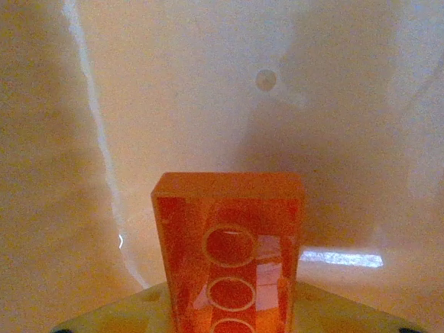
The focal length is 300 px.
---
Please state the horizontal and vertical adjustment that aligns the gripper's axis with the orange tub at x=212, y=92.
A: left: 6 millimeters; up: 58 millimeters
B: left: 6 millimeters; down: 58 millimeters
A
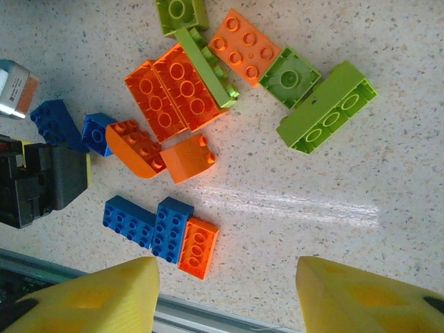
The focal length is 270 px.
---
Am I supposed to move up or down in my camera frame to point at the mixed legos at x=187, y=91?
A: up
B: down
A
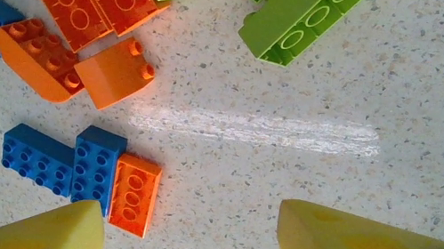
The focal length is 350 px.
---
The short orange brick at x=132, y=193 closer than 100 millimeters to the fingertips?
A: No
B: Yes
A
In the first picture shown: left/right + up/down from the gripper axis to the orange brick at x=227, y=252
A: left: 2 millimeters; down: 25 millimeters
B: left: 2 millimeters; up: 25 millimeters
B
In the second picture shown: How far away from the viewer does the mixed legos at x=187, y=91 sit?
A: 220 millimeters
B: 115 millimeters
A
